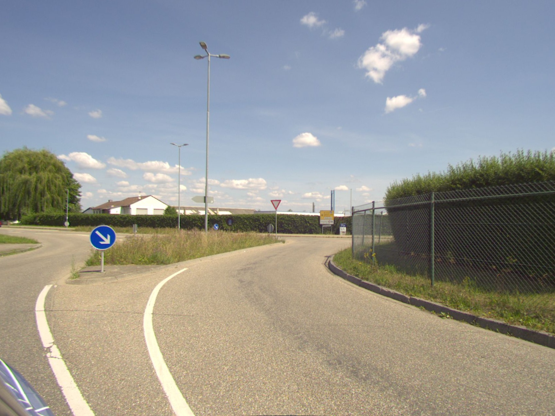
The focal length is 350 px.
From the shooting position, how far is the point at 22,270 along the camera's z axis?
1098cm

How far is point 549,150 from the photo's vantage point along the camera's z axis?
6.87 m

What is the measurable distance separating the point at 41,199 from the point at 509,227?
3393 inches

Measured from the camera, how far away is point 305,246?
22763mm

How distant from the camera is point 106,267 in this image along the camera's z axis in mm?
10128

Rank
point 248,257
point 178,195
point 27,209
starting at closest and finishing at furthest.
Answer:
point 248,257, point 178,195, point 27,209

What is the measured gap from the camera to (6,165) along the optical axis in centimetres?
7244

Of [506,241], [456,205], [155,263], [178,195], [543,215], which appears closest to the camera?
[543,215]

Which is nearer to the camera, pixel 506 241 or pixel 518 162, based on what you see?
pixel 518 162

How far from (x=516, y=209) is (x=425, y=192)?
275 cm

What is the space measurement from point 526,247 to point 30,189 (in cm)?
8586

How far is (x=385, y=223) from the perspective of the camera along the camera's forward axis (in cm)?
4202

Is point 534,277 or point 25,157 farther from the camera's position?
point 25,157

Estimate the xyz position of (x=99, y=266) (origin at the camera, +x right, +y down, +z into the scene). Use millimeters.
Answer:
(-5425, 1736, 10767)

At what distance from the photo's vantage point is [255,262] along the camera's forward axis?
13230 millimetres

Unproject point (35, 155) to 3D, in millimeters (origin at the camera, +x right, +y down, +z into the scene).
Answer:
(-51606, -10833, 75474)

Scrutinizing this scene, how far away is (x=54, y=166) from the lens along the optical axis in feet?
255

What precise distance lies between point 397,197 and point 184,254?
7.78 metres

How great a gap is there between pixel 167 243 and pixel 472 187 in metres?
10.6

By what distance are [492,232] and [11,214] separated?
3490 inches

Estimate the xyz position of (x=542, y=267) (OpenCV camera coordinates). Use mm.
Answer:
(5382, 1184, 6862)

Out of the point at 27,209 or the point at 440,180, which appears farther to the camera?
the point at 27,209

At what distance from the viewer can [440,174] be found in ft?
30.2
